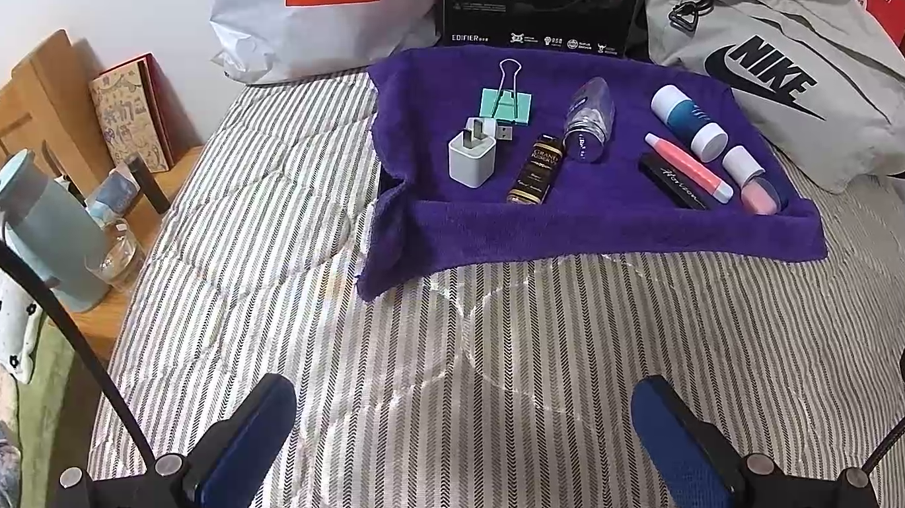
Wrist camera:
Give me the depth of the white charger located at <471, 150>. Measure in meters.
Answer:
Roughly 0.263 meters from the viewpoint.
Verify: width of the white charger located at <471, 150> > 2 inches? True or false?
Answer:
false
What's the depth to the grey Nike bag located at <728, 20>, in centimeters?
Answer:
Somewhere near 30.5 centimeters.
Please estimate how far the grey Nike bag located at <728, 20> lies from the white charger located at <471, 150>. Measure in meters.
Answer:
Estimated: 0.334 meters.
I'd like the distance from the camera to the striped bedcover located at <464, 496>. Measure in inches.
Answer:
Looks like 6.8 inches.
